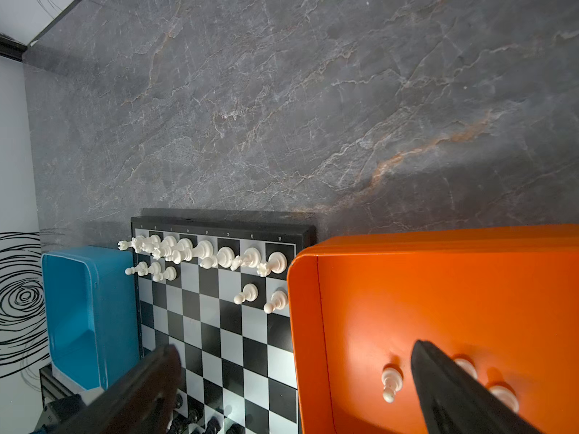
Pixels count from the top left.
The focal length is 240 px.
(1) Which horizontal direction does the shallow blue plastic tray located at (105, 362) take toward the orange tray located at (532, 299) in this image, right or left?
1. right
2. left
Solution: 1. right
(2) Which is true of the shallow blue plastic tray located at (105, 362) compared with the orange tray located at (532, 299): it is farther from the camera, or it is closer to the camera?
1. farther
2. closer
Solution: 1. farther
